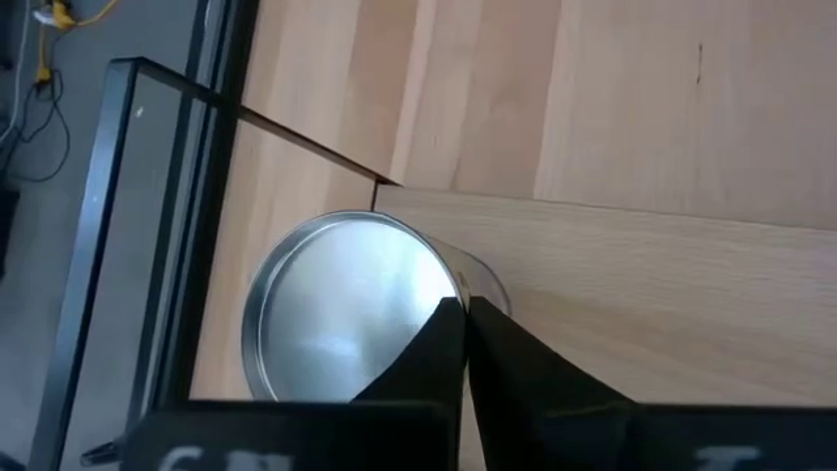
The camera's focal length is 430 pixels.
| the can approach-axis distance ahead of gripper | 13 millimetres. |
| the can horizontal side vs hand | Left. |
